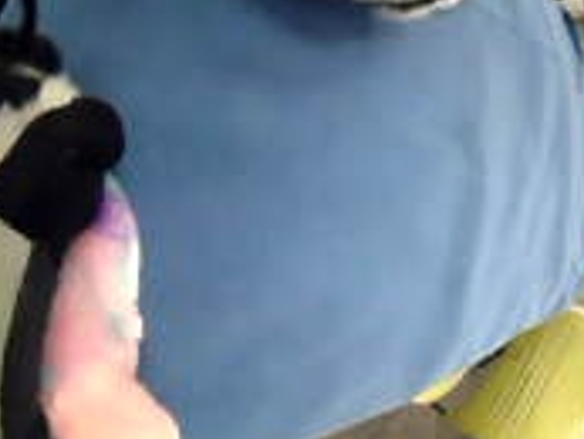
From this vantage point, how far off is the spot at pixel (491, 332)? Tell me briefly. Somewhere near 134 millimeters.
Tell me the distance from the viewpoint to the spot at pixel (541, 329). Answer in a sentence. I'd estimate 468 millimeters.
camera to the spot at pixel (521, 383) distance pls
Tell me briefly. Approximately 421 millimeters.
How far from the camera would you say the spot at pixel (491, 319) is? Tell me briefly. Somewhere near 130 millimeters.
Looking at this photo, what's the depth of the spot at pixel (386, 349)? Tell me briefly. Looks like 101 millimeters.
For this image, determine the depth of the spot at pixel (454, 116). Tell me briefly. 110 millimeters from the camera.
